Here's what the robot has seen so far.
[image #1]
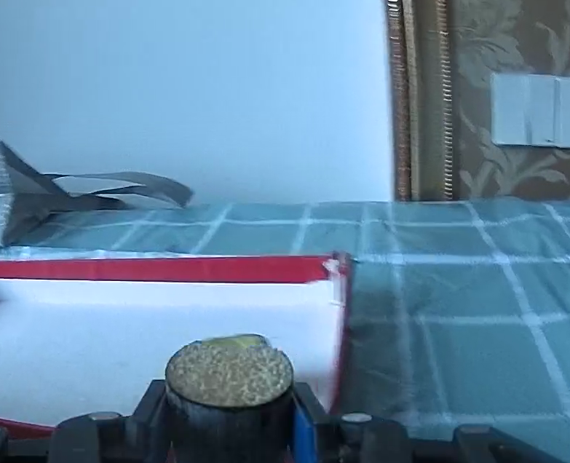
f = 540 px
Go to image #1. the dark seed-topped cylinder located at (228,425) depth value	4.4 in
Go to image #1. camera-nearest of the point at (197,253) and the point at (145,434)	The point at (145,434)
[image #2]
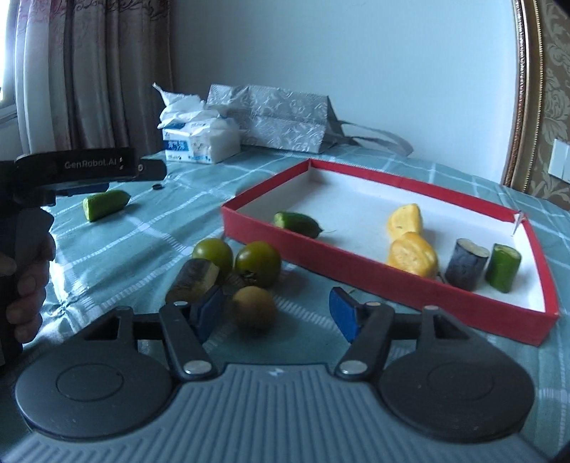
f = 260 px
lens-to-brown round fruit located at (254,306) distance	6.2 in
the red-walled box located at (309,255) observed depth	8.0 in
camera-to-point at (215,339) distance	6.2 in
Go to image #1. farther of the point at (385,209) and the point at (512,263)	The point at (385,209)
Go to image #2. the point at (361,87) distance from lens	25.2 in
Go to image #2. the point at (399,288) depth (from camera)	6.6 in
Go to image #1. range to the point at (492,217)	21.1 in
